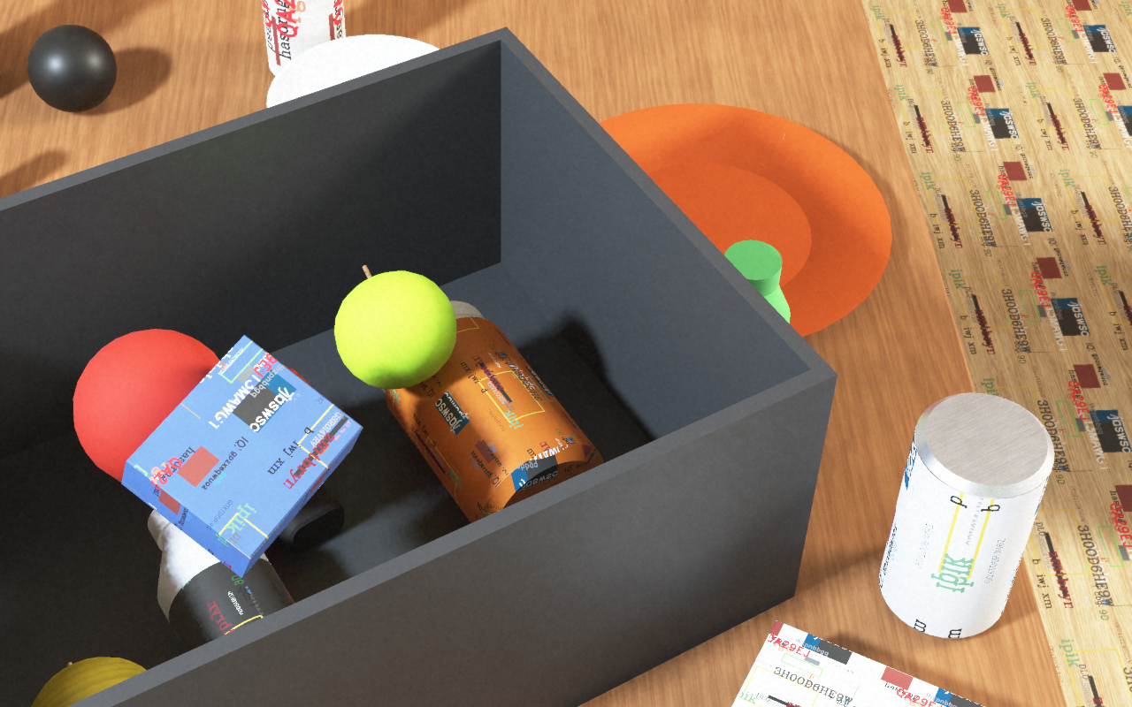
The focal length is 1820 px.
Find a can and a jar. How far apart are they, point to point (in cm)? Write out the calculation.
Can: pixel (964, 513), depth ~ 85.8 cm
Jar: pixel (490, 422), depth ~ 92.7 cm
Gap across the image ~ 22.9 cm
Depth gap = 92.7 - 85.8 = 6.9 cm
Straight-line distance = sqrt(gap across the image**2 + depth gap**2) = sqrt(22.9**2 + 6.9**2) = 23.9 cm
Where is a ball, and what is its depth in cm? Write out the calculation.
Pixel: (72, 68)
Edge pixels: (27, 68), (116, 68)
Size in the image = 116 - 27 = 89 px
Actual size ~ 5.5 cm
Distance from the camera = focal length * actual size / size in the image = 1820 * 5.5 / 89 = 112.5 cm
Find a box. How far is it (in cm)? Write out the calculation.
Pixel: (240, 455)
Edge pixels: (177, 527), (302, 380)
Size in the image = sqrt((302 - 177)**2 + (527 - 380)**2) = 193 px
Actual size ~ 8.6 cm
Distance from the camera = focal length * actual size / size in the image = 1820 * 8.6 / 193 = 81.1 cm
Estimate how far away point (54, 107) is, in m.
1.187
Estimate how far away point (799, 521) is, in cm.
89.9
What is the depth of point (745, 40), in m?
1.278
